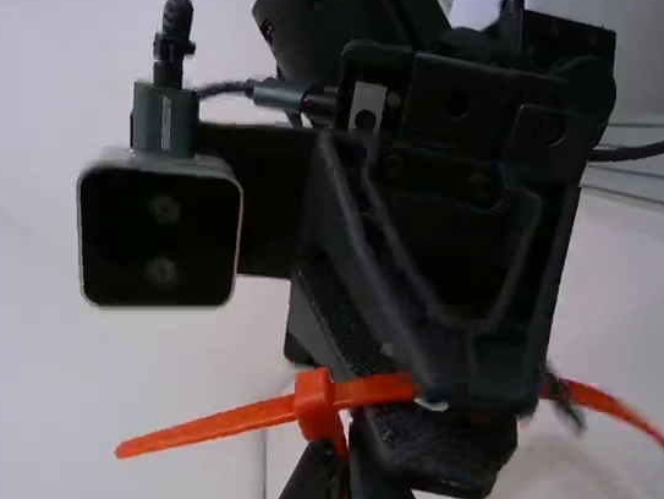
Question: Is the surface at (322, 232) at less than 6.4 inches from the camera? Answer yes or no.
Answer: Yes.

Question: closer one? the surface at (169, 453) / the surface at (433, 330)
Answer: surface at (433, 330)

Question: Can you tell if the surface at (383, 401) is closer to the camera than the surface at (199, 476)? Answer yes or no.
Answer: Yes.

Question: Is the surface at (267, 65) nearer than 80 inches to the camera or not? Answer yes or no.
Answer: Yes.

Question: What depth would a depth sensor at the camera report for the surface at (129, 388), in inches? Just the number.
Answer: 28.5

